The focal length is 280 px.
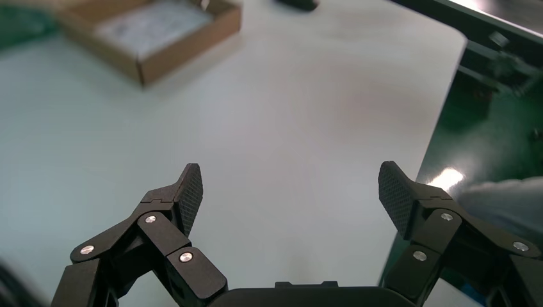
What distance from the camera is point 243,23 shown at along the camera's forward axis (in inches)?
22.49

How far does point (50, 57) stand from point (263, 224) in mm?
426

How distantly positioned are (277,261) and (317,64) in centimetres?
37.1

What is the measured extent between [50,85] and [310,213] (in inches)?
16.03

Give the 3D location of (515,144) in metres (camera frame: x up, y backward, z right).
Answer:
(0.071, -1.627, 1.438)

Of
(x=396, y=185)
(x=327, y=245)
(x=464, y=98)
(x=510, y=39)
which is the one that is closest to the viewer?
(x=396, y=185)

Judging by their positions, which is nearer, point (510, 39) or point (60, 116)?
point (60, 116)

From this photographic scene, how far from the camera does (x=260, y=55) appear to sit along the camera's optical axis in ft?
1.68

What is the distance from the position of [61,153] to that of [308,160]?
0.30 meters

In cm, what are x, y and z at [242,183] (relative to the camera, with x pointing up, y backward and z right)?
(-3.3, -34.6, -3.7)

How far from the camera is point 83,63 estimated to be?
1.427ft

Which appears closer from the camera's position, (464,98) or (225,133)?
(225,133)

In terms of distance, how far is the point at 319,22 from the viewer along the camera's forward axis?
0.62 meters

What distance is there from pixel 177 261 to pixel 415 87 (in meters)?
0.55

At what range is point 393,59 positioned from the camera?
0.57m

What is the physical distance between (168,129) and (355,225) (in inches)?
10.70

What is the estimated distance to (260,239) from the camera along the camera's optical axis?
12.13 inches

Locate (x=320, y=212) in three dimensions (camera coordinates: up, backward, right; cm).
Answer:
(-6.7, -33.6, 5.8)

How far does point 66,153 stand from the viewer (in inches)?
13.04

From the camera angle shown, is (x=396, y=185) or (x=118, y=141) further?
(x=118, y=141)

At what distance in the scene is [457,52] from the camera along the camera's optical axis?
612 millimetres

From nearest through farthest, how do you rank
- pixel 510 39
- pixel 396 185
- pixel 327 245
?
pixel 396 185
pixel 327 245
pixel 510 39

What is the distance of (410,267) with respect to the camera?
81 millimetres
